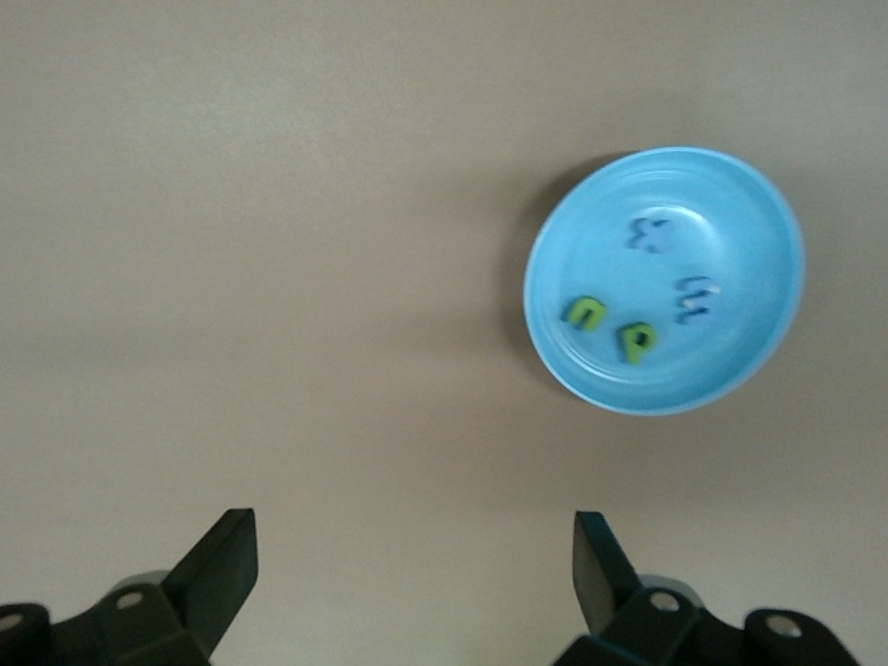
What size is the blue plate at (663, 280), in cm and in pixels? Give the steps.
Physical span: about 19.9 cm
Opposite edges: (561, 382), (765, 179)
Apparent span = sqrt((765 - 561)^2 + (382 - 179)^2) = 288 px
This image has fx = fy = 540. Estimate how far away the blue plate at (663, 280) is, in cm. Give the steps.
Depth = focal length * physical span / apparent span = 540 * 19.9 / 288 = 37.3 cm
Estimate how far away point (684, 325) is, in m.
0.42
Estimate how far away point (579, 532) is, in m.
0.14
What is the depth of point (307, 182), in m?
0.39
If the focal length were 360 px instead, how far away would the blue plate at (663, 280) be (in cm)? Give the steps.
Depth = focal length * physical span / apparent span = 360 * 19.9 / 288 = 24.9 cm
